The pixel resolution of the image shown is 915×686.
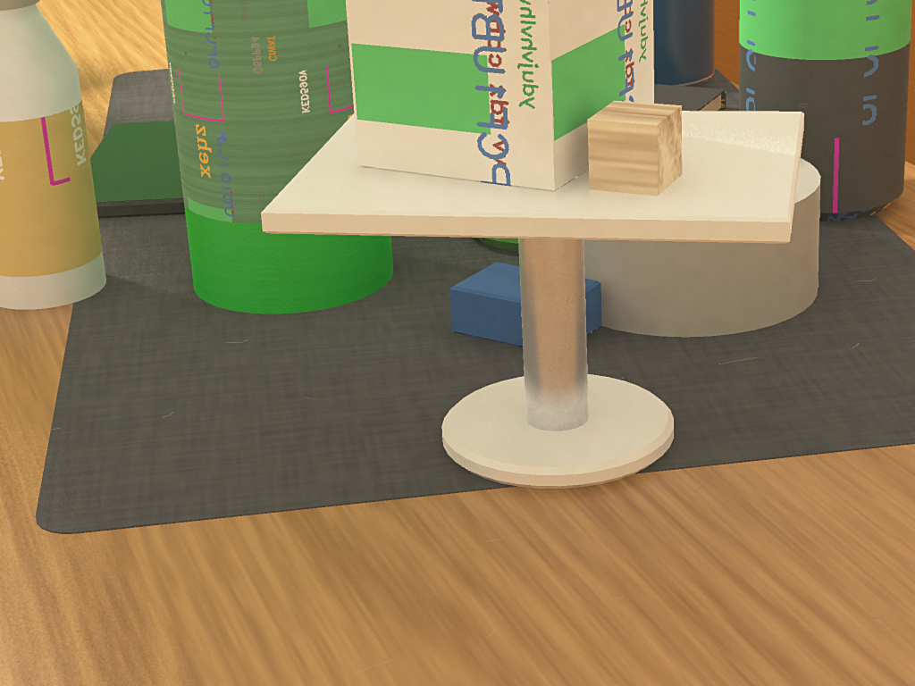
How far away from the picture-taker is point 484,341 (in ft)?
2.38

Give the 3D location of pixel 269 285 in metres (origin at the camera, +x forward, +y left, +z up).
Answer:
(0.761, 0.078, 0.024)

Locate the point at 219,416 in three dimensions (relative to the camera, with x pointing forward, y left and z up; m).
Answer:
(0.673, 0.088, -0.027)

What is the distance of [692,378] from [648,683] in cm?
20.4

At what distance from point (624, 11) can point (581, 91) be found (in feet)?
0.12

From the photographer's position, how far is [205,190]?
756 millimetres

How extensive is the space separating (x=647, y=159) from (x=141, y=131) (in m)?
0.51

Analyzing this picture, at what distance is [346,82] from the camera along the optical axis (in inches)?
29.17

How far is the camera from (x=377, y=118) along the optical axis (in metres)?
0.59

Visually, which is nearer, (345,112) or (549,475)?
(549,475)

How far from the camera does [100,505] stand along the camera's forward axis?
0.61 metres

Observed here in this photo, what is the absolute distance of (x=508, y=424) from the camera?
63.4 centimetres

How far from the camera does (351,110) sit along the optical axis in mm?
747

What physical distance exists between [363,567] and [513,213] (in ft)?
0.39

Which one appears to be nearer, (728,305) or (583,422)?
(583,422)

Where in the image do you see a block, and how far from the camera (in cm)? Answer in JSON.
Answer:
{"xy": [634, 147], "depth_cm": 55.6}

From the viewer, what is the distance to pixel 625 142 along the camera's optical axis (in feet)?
1.82

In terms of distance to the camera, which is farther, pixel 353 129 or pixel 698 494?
pixel 353 129
